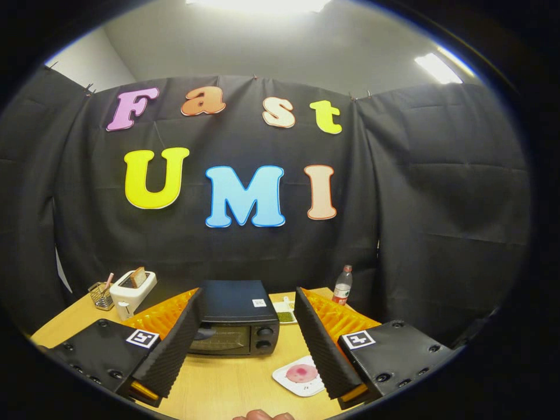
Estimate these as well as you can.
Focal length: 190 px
depth of the spot at pixel (131, 309)
[cm] Tell me briefly.
Answer:
It's 31.9 centimeters away.
I need the depth offset of the spot at pixel (370, 132) relative to the spot at pixel (114, 167), please. [cm] Tell me briefly.
Answer:
36.4 centimeters behind.
Nearer to camera: the black box-shaped toaster oven at pixel (234, 317), or the spot at pixel (280, 209)? Tell me briefly.
Answer:
I'd say the black box-shaped toaster oven at pixel (234, 317).
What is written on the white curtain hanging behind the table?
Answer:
The curtain is black rather than white, and the letters on it spell "Fast UMI".
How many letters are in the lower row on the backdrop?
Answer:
Three letters.
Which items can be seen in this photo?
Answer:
In view are a table holding a dark toaster oven, a white container, a small mesh holder, a bottle and a white item with a pink round patch, along with a two-fingered gripper, a curtain with colourful letters and ceiling lights.
